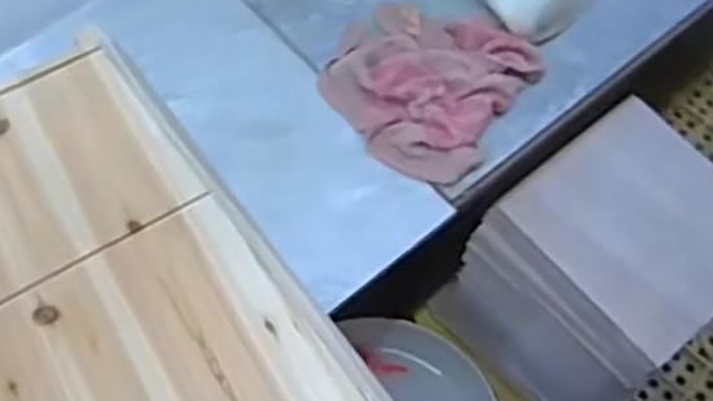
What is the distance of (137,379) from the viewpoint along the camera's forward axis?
51.4 centimetres

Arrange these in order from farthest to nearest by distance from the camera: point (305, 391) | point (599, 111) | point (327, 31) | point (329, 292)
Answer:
point (599, 111) → point (327, 31) → point (329, 292) → point (305, 391)

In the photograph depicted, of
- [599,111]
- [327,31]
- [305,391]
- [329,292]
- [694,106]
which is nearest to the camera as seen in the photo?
[305,391]

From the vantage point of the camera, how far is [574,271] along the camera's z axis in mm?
735

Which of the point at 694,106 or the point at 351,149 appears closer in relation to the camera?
the point at 351,149

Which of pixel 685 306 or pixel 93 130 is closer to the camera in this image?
pixel 93 130

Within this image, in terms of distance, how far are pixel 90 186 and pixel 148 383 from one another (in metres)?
0.14

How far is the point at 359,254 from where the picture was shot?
594 mm

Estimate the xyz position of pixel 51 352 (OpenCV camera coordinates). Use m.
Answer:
(-0.189, 0.093, 0.515)

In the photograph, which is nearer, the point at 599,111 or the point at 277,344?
the point at 277,344

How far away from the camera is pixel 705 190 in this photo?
2.562 feet

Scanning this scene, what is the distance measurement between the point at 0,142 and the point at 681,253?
55.6 centimetres

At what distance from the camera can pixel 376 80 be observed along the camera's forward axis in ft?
2.06

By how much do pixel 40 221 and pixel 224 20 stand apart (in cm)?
21.9

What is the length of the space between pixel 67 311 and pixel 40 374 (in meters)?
0.04

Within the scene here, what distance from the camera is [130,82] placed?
0.61m

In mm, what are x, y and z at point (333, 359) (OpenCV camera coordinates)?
(-16, 100, 533)

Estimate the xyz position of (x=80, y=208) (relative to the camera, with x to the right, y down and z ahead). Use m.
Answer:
(-0.187, 0.006, 0.564)

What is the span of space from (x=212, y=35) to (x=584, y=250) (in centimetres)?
36.0

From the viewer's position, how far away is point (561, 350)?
806 millimetres

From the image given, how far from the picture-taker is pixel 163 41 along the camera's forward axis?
0.66 metres

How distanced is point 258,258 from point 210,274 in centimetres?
3.4

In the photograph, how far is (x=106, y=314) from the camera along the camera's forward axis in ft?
1.74
